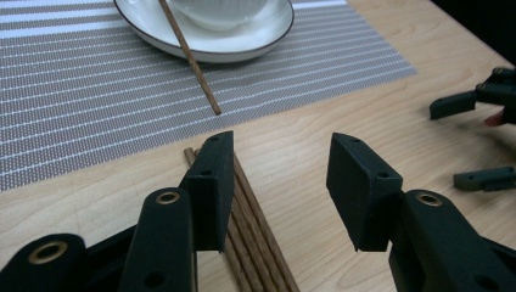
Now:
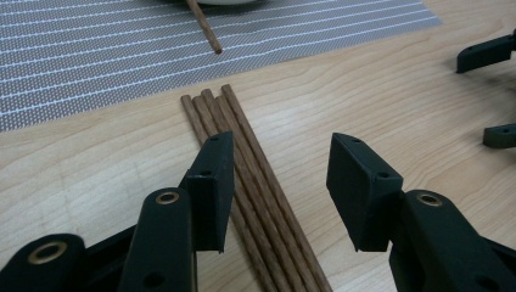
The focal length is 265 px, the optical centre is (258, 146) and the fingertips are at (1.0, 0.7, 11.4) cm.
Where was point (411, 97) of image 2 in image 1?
[390, 144]
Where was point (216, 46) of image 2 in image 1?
[213, 102]
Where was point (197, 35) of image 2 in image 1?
[199, 90]
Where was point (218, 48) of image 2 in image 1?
[215, 103]
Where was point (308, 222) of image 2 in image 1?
[296, 264]
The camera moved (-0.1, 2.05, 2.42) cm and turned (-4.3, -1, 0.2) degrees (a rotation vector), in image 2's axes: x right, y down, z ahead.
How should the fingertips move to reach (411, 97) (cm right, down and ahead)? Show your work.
In image 1: (390, 144)
Lens distortion: small
With the camera's turn undone = (390, 144) rotated by (4.3, 1, -0.2) degrees = (396, 123)
Disparity in y = 123 - 97 = 26 px
Pixels from centre = 123 - 146 = -23 px
Depth = (focal length * move down - pixels from centre * move ahead) / disparity = (265 * 2.05 - (-23) * 2.42) / 26 = (543.25 - (-55.66)) / 26 = 598.91 / 26 = 23.0 cm
Right of the camera: about 13.5 cm
Down from the camera: about -4.2 cm
Offset = (right, down, depth) - fingertips = (13.5, -4.2, 23.0) - (1.0, 0.7, 11.4) = (12.5, -4.9, 11.6) cm
Between the fingers? no
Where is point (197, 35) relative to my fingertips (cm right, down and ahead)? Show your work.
In image 1: (199, 90)
Lens distortion: small
With the camera's turn undone = (199, 90) rotated by (4.3, 1, -0.2) degrees = (203, 69)
Disparity in y = 69 - 35 = 34 px
Pixels from centre = 69 - 146 = -77 px
Depth = (focal length * move down - pixels from centre * move ahead) / disparity = (265 * 2.05 - (-77) * 2.42) / 34 = (543.25 - (-186.34)) / 34 = 729.59 / 34 = 21.5 cm
Right of the camera = (x - centre x) * depth / focal length = (197 - 258) * 21.5 / 265 = -4.9 cm
Down from the camera = (y - centre y) * depth / focal length = (35 - 146) * 21.5 / 265 = -9.0 cm
Offset = (right, down, depth) - fingertips = (-4.9, -9.0, 21.5) - (1.0, 0.7, 11.4) = (-5.9, -9.7, 10.1) cm
Between the fingers? no
